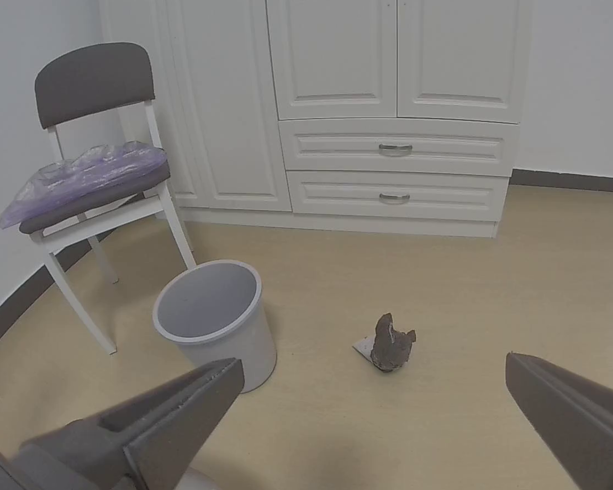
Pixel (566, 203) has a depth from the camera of 104.3 cm.
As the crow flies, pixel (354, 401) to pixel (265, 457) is 21.8 cm.
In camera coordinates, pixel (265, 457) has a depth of 51.1 cm.
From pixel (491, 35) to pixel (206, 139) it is 104.3 cm.
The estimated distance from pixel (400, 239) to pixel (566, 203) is 94.8 cm.
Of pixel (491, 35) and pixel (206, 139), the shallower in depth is pixel (491, 35).
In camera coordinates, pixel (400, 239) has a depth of 103.1 cm.
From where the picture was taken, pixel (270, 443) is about 53.5 cm away.
